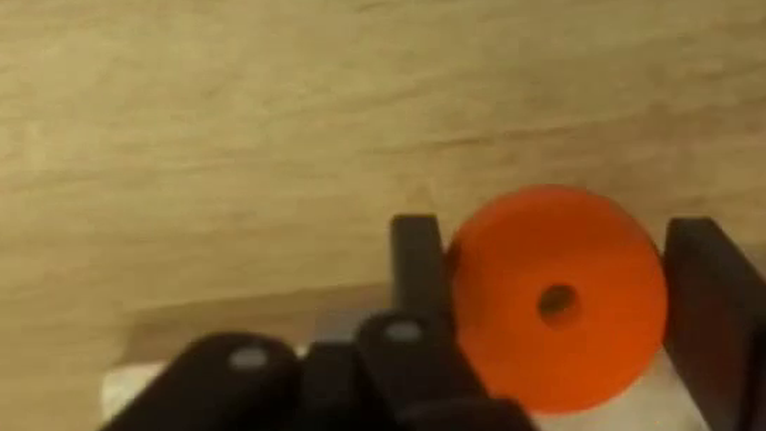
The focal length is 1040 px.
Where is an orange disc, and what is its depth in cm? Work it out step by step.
Location: (551, 255)
Endpoints: (546, 185), (574, 411)
Size in the image = √((574 - 546)² + (411 - 185)²) = 228 px
True size ≈ 3.6 cm
Distance = focal length · true size / size in the image = 1040 · 3.6 / 228 = 16.4 cm
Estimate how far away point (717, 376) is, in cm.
14.4
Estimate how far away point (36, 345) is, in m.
0.208
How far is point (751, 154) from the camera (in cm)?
19.6
